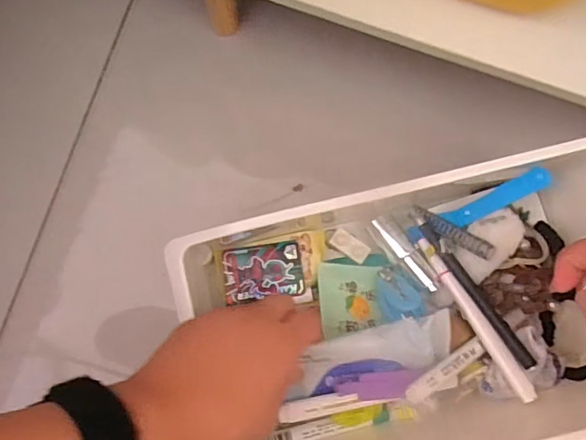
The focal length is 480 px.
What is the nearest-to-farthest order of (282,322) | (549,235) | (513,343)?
1. (282,322)
2. (513,343)
3. (549,235)

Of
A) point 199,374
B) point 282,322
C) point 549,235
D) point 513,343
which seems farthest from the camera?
point 549,235

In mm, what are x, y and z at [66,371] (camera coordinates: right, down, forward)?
(-222, 149, 459)

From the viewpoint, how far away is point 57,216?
0.39 meters

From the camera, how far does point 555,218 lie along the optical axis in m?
0.37

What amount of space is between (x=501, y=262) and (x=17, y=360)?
38.8 cm

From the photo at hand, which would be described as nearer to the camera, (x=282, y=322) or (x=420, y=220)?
(x=282, y=322)

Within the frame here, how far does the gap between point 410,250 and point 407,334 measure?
0.227 ft

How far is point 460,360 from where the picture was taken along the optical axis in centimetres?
33.1

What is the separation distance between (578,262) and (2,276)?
1.530ft

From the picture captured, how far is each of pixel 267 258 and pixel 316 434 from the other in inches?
5.04

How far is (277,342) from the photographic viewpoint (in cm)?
25.8

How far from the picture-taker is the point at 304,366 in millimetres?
315

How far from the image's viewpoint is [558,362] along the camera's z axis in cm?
34.5

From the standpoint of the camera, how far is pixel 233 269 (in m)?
0.36

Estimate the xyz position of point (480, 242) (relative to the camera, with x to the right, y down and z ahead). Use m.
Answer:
(0.131, 0.015, 0.344)

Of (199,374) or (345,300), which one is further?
(345,300)

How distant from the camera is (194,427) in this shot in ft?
0.69

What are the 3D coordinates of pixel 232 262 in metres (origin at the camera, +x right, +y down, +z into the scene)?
(-0.046, 0.032, 0.360)

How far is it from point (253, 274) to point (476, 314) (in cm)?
16.1

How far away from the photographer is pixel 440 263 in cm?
35.5

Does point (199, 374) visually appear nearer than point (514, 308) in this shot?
Yes
